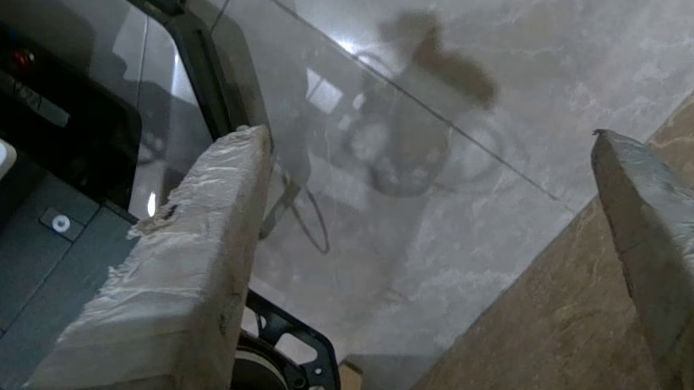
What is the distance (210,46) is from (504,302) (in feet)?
1.764

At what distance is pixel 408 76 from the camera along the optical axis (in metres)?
0.699

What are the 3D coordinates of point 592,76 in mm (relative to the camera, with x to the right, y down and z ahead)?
(305, -148, 663)

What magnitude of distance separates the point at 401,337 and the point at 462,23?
1.609 feet

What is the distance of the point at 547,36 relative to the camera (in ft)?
2.141

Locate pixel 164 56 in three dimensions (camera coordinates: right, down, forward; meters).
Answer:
(-0.168, -0.128, 0.519)

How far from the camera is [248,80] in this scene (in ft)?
2.432

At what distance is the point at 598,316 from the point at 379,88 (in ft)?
1.254

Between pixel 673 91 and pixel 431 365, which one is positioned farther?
pixel 431 365

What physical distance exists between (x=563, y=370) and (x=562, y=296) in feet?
0.335

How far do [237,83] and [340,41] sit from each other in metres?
0.154

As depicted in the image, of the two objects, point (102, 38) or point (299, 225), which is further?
point (299, 225)

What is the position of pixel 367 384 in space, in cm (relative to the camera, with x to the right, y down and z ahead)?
(3.5, 31.6, 92.9)

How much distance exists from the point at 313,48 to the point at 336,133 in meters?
0.118

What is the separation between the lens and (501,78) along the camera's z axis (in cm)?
68.1

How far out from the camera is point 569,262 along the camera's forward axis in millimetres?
708

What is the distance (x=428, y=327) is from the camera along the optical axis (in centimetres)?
86.3

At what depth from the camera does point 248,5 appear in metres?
0.699

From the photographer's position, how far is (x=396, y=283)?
0.835 metres

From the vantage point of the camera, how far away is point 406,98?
0.712 m

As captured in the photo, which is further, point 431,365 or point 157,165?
point 431,365
